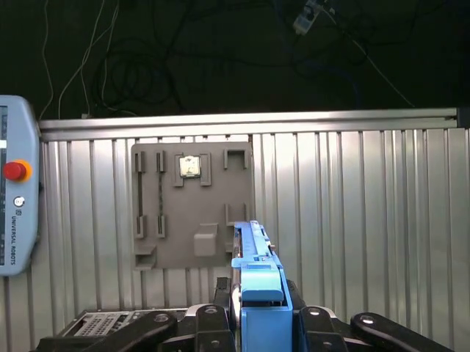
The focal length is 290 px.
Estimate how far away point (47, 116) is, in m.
1.328
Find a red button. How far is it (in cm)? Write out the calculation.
Location: (13, 170)
Edges: (14, 162), (14, 180)
Span in pixels = 180 - 162 = 18 px
Physical span ~ 2.9 cm
Distance = focal length * physical span / span in pixels = 290 * 2.9 / 18 = 46.7 cm
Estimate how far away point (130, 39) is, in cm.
132.4
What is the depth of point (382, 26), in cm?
137.1
